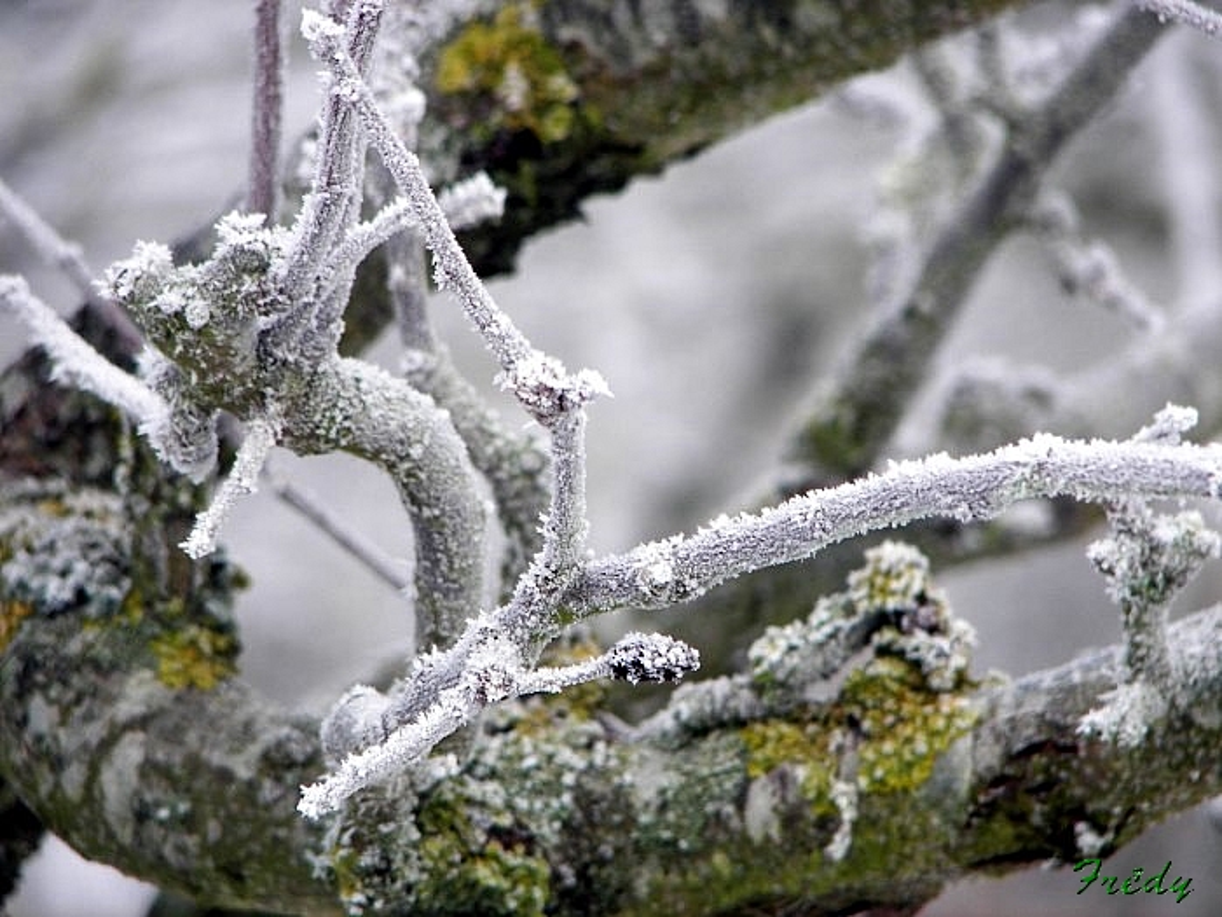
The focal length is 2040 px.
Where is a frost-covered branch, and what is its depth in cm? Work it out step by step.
Pixel: (955, 264)
Edges: (802, 484), (1137, 9)
Span in the image = sqrt((1137 - 802)^2 + (484 - 9)^2) = 581 px
Real span: about 11.8 cm
Distance from the camera = focal length * real span / span in the image = 2040 * 11.8 / 581 = 41.4 cm
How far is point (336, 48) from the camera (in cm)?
21.3
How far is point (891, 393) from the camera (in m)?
0.418
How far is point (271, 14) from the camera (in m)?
0.241
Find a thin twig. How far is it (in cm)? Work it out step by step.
Pixel: (337, 530)
Edges: (264, 468), (409, 587)
Span in the image = sqrt((409 - 264)^2 + (587 - 468)^2) = 188 px
Real span: about 3.1 cm
Distance from the camera = focal length * real span / span in the image = 2040 * 3.1 / 188 = 33.6 cm
